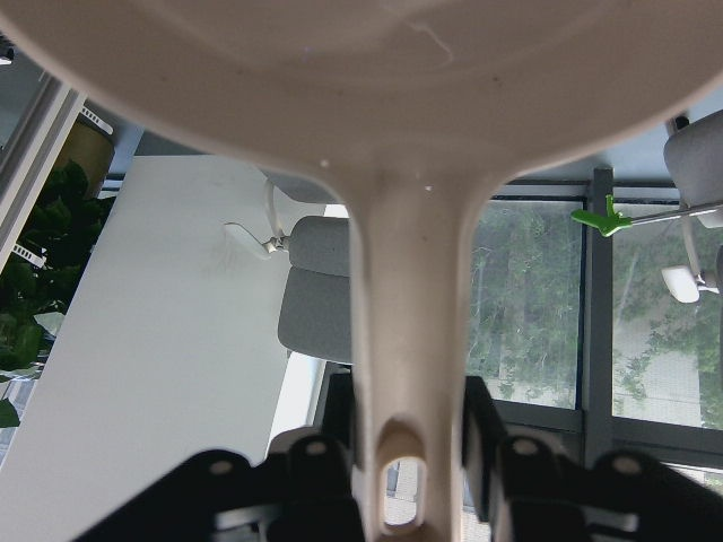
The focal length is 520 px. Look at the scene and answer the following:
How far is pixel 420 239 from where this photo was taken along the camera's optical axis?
0.13 m

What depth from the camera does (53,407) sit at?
1.30 metres

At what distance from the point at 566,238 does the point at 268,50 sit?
6.308ft

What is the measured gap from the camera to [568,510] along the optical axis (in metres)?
0.08

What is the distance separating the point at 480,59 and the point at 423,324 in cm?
8.7

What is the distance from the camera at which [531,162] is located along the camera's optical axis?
5.53 inches

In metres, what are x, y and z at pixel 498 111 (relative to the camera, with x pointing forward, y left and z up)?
(0.151, -0.038, 0.046)

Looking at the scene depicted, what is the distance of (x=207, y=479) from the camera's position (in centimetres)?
9.6

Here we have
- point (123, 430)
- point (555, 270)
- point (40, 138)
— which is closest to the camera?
point (40, 138)

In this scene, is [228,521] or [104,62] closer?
[228,521]

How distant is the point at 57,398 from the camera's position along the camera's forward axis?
130.4 cm

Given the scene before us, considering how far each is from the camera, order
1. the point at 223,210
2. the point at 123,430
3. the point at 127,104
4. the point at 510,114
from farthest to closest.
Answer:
the point at 223,210 > the point at 123,430 > the point at 510,114 > the point at 127,104

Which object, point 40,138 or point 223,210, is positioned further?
point 223,210

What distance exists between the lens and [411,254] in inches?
5.13

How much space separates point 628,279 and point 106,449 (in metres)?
1.57

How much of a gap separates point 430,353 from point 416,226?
0.03 metres

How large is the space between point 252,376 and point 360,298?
1.13 m

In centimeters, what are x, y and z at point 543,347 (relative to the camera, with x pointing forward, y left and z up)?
(178.8, -60.7, -26.5)

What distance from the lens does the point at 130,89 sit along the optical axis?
4.72 inches

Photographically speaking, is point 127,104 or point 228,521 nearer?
point 228,521

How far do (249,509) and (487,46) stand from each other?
0.14 metres

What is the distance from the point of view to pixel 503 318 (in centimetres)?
186.2

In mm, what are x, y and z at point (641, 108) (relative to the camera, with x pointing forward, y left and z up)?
(135, -71, 42)
